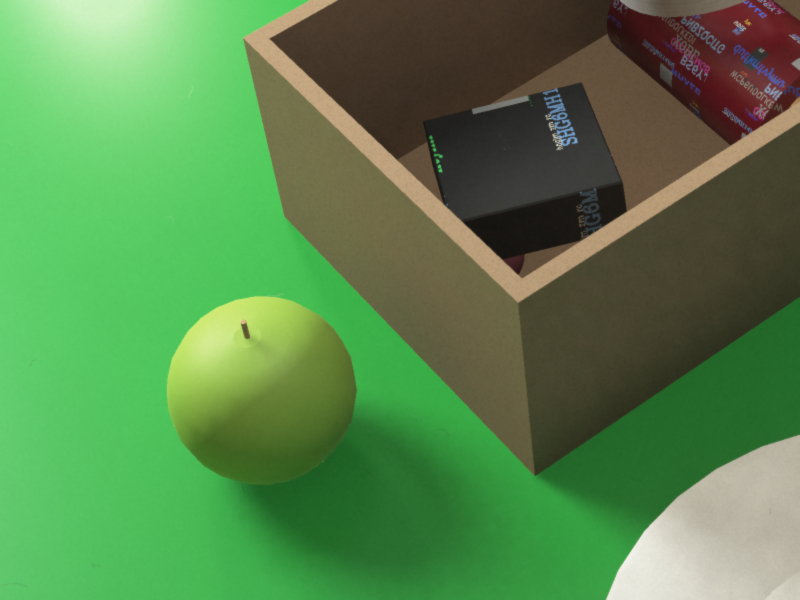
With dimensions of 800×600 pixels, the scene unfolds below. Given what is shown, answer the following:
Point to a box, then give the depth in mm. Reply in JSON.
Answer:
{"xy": [527, 171], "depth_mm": 858}

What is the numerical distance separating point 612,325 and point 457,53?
0.661 feet

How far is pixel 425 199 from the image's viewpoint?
0.79 meters

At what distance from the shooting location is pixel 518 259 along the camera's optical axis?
0.89 m

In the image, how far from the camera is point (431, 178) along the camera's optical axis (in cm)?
95.7

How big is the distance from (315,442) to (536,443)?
9.4 cm

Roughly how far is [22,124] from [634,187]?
0.32m

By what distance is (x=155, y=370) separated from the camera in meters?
0.90

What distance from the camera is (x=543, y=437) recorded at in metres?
0.83

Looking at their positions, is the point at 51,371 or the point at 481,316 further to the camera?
the point at 51,371

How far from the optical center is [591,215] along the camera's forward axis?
33.46 inches

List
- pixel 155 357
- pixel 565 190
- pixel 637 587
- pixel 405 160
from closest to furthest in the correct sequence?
pixel 637 587
pixel 565 190
pixel 155 357
pixel 405 160

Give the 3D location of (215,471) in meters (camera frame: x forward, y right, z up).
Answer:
(0.830, -0.079, -0.073)

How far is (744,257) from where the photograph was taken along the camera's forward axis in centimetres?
83.5

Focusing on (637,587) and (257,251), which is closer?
(637,587)

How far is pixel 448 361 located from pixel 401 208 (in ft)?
0.29

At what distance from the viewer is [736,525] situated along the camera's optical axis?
80.2 cm

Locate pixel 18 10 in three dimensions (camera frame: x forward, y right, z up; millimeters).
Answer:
(1075, -212, 161)
